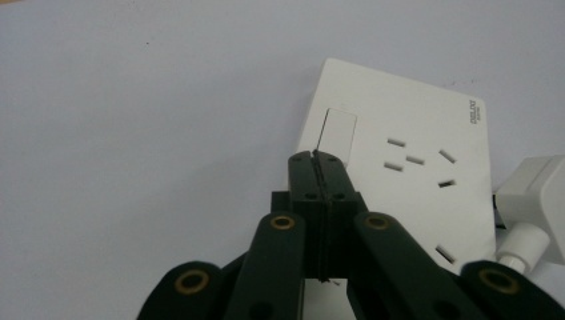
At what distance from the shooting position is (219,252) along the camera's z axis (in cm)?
12.7

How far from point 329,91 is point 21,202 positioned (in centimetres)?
15.2

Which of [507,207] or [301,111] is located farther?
[301,111]

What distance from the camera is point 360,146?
129mm

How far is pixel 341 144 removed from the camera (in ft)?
0.416

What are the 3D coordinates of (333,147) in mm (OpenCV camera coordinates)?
(22, -6, 126)

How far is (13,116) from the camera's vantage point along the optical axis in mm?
151

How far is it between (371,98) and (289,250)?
0.338 ft

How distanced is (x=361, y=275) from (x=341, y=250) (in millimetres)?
11

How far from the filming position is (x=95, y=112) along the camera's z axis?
0.156 m

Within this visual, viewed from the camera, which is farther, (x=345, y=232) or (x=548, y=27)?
(x=548, y=27)

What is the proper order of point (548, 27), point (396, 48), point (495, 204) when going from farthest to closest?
point (548, 27) → point (396, 48) → point (495, 204)

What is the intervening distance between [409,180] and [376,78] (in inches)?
2.29

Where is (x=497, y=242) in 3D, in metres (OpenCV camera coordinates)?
(0.103, 0.039, 0.137)

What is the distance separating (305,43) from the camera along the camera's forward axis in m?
0.193

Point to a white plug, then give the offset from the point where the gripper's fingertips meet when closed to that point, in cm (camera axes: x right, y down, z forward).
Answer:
(537,200), offset (8.8, 0.8, -0.4)

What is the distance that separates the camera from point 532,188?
11.4cm

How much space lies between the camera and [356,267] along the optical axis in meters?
0.073
